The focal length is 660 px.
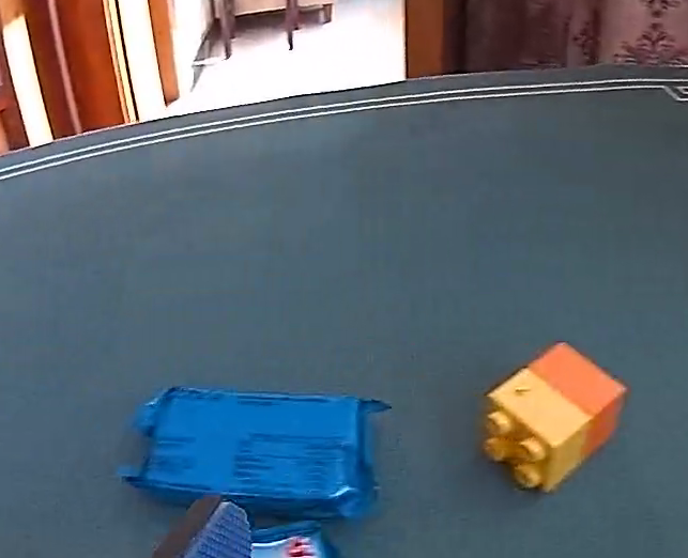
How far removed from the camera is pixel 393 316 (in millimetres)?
306

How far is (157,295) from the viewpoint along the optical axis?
337 mm

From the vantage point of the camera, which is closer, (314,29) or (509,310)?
(509,310)

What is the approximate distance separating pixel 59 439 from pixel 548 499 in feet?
0.688

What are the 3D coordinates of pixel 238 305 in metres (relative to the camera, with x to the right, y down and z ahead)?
(-0.053, 0.012, 0.324)

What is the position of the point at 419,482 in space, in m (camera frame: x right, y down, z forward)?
(0.027, 0.076, 0.237)

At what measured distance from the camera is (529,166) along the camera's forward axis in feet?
1.290

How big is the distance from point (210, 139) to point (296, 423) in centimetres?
27.5

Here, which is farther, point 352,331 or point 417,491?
point 352,331

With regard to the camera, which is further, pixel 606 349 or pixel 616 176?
pixel 616 176

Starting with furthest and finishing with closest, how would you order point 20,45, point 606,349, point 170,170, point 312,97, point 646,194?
point 20,45, point 312,97, point 170,170, point 646,194, point 606,349

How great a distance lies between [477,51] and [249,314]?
28.78 inches

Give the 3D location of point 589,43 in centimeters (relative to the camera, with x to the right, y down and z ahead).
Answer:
(32.7, -33.6, 83.4)

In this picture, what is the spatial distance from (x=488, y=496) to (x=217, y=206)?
240mm

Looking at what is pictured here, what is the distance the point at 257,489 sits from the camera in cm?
22.0

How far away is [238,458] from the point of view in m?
0.229

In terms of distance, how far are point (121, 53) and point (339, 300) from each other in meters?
1.252

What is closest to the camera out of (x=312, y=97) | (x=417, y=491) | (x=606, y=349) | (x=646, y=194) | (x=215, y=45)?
(x=417, y=491)

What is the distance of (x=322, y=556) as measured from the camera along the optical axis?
0.642 feet

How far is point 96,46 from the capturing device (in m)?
1.306

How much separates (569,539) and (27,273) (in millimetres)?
326

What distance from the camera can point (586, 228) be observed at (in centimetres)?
34.1

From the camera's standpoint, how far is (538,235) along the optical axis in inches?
13.44
